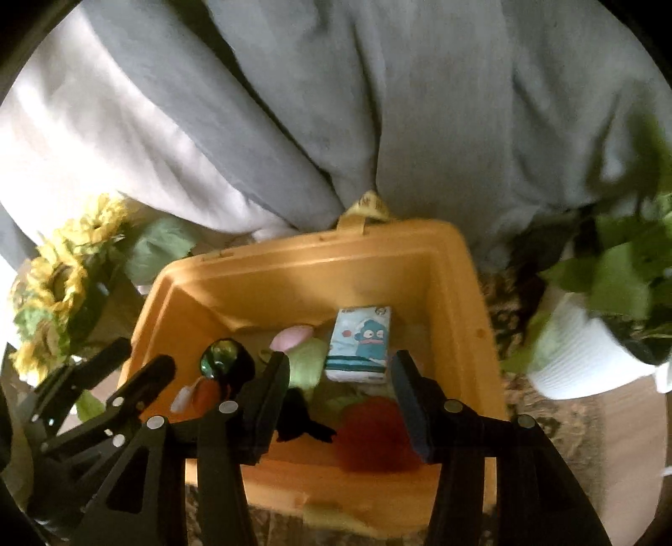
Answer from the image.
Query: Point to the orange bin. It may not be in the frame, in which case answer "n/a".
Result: <303, 269>
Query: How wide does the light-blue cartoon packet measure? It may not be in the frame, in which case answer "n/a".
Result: 2.0 in
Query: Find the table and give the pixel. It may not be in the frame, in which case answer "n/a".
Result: n/a
